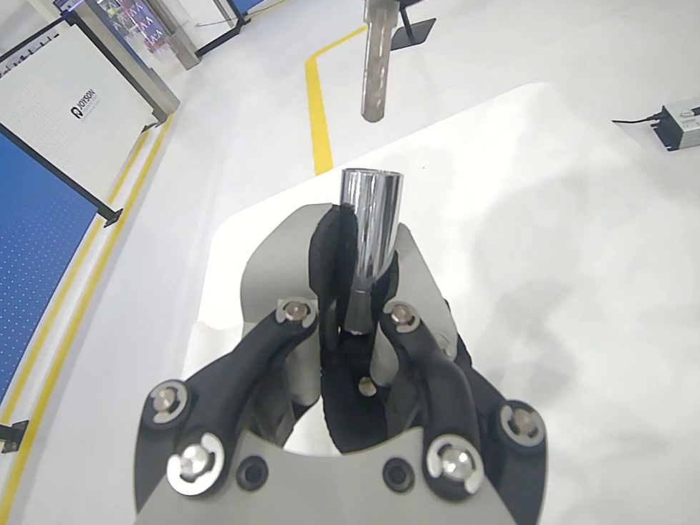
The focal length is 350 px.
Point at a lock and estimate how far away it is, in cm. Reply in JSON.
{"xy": [370, 214], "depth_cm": 10.5}
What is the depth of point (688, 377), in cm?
23.2
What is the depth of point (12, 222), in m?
1.88
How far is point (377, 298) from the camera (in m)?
0.11
